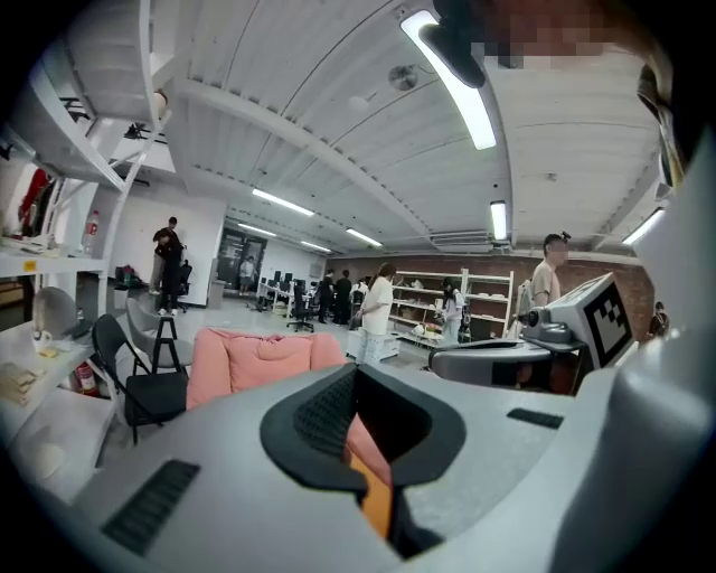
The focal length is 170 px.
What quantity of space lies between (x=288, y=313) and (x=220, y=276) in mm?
2724

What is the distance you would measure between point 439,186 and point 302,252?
419.1 centimetres

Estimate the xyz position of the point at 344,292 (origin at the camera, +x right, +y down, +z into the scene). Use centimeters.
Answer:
(-33.3, 26.4, 458.1)

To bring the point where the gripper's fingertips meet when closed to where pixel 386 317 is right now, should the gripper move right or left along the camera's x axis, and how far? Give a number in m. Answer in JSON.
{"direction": "right", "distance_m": 0.358}

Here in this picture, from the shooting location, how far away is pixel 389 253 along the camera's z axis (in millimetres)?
5299

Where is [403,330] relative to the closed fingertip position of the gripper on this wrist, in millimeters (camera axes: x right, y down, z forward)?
(1299, 1275, 4395)

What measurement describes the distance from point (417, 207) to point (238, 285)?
5.474 metres

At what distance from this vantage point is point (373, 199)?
305.8 cm

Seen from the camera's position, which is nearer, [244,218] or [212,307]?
[212,307]

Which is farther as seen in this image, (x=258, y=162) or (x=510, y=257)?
(x=510, y=257)

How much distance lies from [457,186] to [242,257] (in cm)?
577.7

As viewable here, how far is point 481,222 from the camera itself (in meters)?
2.907

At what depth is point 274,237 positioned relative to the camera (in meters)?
4.955

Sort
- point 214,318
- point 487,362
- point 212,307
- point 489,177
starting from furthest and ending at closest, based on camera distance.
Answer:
point 212,307, point 214,318, point 489,177, point 487,362

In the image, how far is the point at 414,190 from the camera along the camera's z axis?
2.558 m

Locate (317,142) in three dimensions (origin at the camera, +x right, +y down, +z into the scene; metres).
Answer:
(-0.483, -1.741, 1.713)

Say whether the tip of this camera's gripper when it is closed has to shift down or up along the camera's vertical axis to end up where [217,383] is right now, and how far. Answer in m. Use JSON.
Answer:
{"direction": "down", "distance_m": 0.293}

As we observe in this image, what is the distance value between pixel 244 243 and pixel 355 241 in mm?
3532

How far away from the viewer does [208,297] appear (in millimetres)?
3581

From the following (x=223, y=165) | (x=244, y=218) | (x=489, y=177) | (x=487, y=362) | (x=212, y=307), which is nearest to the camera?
(x=487, y=362)

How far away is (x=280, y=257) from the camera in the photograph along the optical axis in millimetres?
5022

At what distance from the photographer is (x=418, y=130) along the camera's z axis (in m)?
1.400

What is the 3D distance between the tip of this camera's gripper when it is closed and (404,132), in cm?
226.8

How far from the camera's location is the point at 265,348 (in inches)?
25.01

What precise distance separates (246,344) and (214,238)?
443.4cm

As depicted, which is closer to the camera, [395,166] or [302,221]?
[395,166]

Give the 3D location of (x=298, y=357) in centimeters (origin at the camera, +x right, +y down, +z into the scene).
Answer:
(-26.3, 33.9, 70.8)
